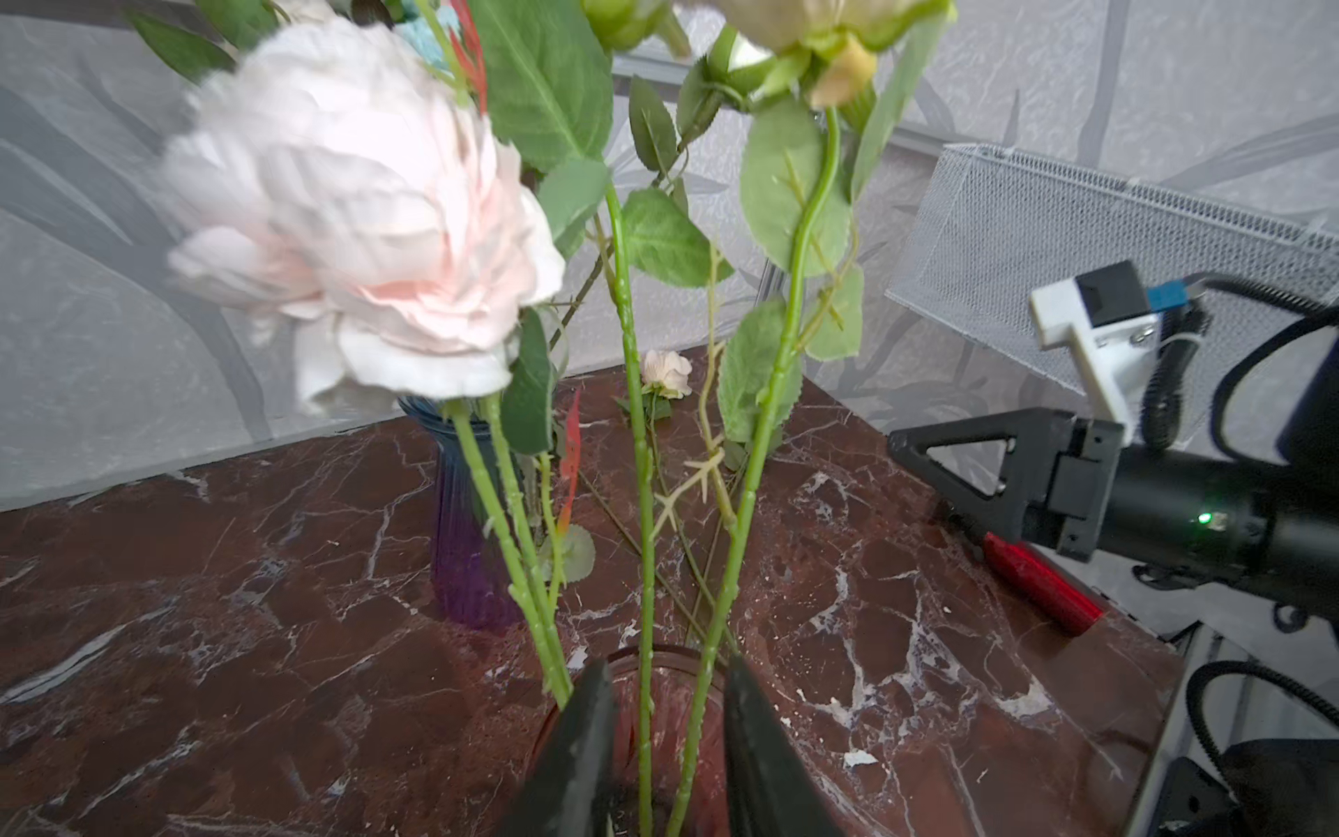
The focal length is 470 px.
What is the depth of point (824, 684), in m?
0.424
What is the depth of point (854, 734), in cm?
39.6
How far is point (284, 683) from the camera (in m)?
0.356
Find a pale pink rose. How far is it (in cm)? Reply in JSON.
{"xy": [354, 210], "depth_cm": 8.0}
